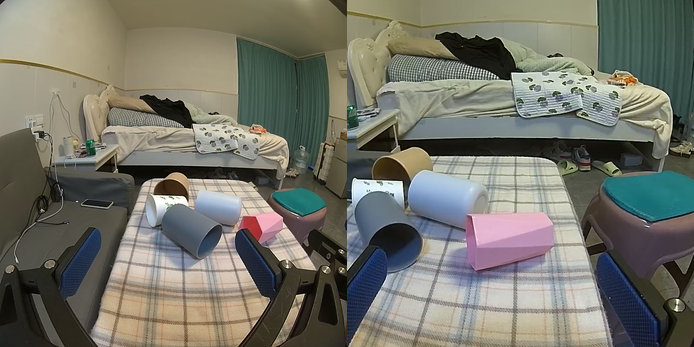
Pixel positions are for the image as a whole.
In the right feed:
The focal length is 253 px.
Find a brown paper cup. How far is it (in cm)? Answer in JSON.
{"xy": [401, 163], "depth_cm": 38.8}
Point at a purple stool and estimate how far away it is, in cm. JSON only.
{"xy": [652, 225], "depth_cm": 41.4}
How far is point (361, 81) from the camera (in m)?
1.381
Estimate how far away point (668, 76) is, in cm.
256.6
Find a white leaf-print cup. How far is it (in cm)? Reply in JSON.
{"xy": [379, 186], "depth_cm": 35.8}
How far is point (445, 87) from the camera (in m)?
1.464
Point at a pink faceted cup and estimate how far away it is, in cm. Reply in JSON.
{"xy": [510, 239], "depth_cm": 26.5}
